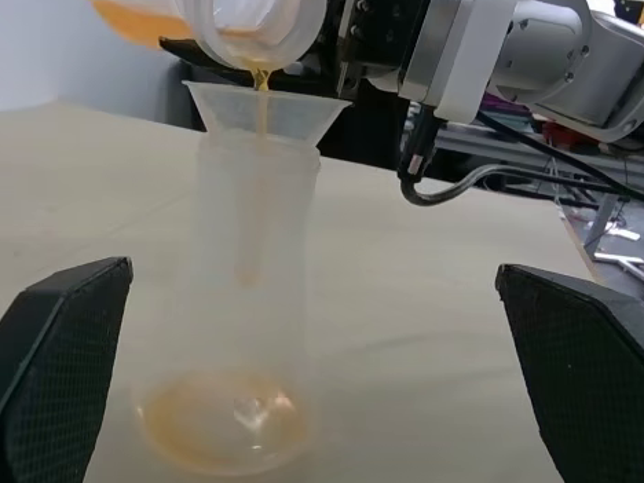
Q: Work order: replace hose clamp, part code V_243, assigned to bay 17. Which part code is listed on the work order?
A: The part code listed is V_243.
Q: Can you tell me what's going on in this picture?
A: A robot arm is pouring an orange liquid from one container into a tall, translucent container on a pale table, with dark gripper fingers at both sides of the view.
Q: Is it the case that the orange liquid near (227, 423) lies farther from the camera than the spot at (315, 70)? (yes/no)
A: Yes.
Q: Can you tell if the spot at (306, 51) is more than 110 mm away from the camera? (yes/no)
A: Yes.
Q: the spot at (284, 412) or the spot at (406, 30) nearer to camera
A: spot at (406, 30)
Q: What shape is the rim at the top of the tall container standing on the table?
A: It flares outward like a funnel.
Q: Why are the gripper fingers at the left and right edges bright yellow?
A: They aren't yellow; the fingers at both edges are black.
